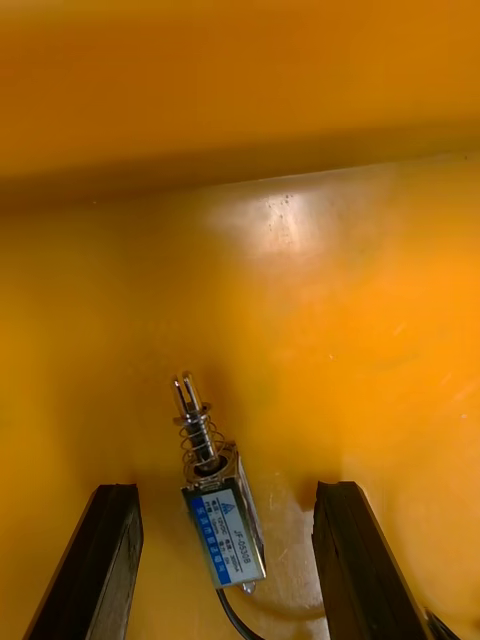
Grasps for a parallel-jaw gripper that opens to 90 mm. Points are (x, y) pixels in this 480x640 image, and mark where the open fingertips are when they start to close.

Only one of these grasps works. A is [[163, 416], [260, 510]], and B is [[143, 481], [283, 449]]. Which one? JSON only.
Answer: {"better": "B", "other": "too_narrow"}

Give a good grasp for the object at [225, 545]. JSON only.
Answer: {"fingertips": [[143, 481], [283, 449]]}

